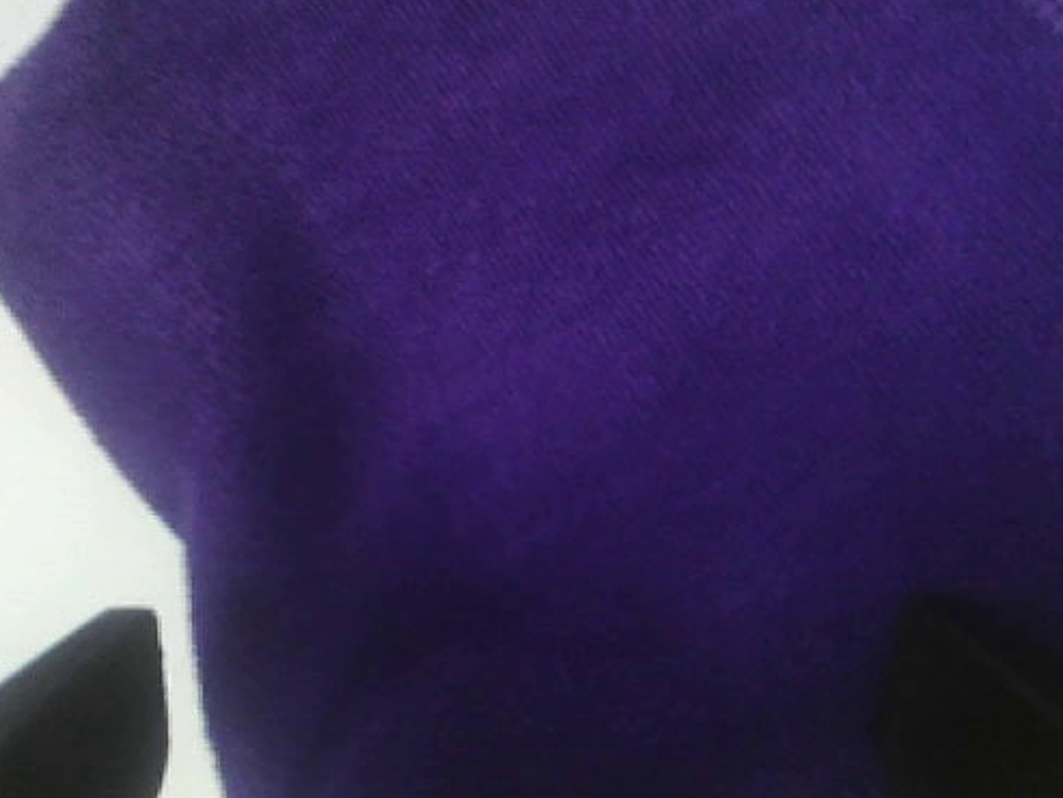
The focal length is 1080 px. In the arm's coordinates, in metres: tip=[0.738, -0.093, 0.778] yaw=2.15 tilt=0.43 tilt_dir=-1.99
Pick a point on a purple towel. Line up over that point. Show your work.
Purple towel: at (574, 309)
Where the gripper would land: (537, 663)
Offset right in the image ≈ 0.004 m
Offset up in the image ≈ 0.041 m
Image right, in the arm's axes = (cos(yaw), sin(yaw)) = (cos(2.15), sin(2.15)) = (-0.547, 0.837)
Image up, in the arm's axes = (-sin(yaw), cos(yaw)) = (-0.837, -0.547)
Move = offset right · image right + offset up · image up = 0.004 · (-0.547, 0.837) + 0.041 · (-0.837, -0.547) = (-0.037, -0.019) m
Target = tip + move = (0.738, -0.093) + (-0.037, -0.019) = (0.701, -0.112) m
Distance to move = √((-0.037)² + (-0.019)²) = 0.042 m
Lined up already (within 0.02 m)? 0.042 ≥ 0.02, so no
